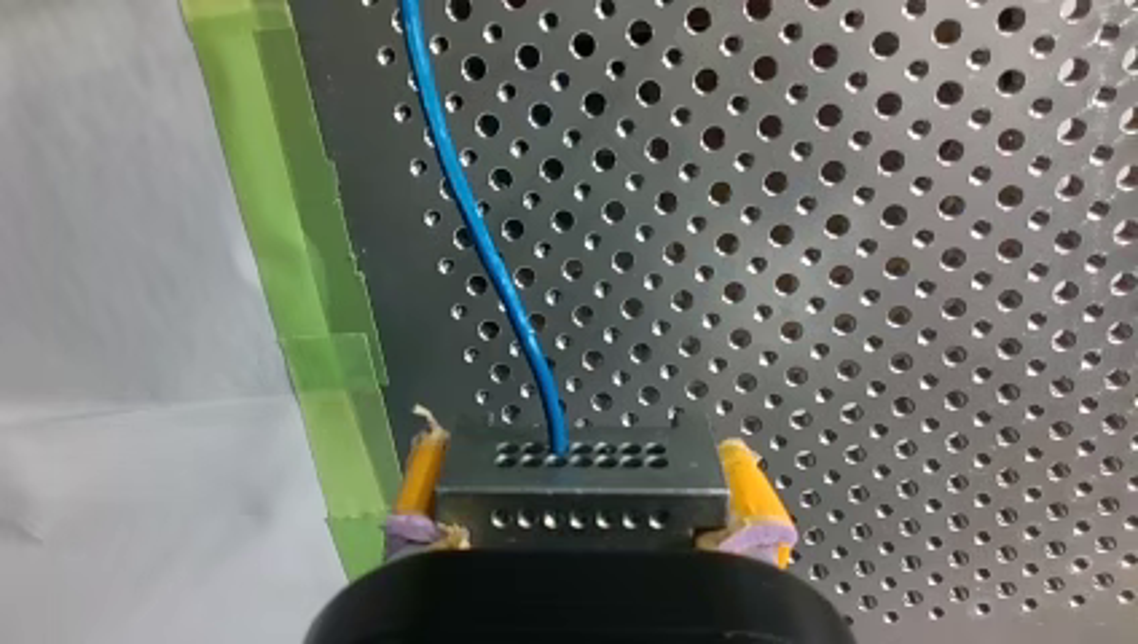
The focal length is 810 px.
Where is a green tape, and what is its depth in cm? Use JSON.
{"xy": [283, 173], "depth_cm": 30.5}
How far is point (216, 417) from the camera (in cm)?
35.5
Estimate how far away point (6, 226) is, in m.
0.33
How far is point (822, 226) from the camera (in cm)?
29.7
